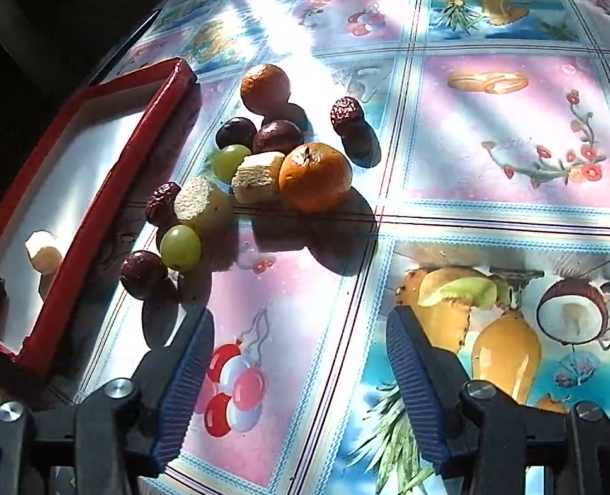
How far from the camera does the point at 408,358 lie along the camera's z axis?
99 millimetres

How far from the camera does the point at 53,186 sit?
1.098 ft

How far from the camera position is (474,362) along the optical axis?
13.6cm

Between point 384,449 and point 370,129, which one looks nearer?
point 384,449

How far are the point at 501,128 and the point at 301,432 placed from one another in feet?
0.594

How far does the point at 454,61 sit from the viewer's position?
0.225 meters

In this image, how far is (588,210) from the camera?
14.5 centimetres

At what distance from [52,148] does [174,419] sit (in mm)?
420

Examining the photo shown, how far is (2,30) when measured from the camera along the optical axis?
1188mm

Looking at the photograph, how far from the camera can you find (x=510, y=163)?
17.4 cm

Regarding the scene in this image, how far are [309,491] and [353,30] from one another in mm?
316

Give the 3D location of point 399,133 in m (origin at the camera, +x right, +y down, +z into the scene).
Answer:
(0.054, -0.064, 0.209)

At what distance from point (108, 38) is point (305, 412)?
1.963 metres

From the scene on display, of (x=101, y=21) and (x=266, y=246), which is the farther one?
(x=101, y=21)

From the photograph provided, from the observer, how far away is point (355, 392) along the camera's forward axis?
14.7 centimetres

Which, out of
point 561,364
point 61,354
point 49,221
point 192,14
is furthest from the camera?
point 192,14

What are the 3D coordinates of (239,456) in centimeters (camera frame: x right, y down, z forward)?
(-2.7, 8.9, 14.7)

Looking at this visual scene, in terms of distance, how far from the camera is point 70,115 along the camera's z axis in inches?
15.17

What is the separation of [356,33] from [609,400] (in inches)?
11.88

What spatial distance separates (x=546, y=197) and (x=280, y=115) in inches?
6.80

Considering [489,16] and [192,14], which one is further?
[192,14]

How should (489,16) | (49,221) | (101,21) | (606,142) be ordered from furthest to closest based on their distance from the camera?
(101,21), (49,221), (489,16), (606,142)

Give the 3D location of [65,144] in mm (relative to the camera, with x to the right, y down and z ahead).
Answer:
(-278, -115, 377)
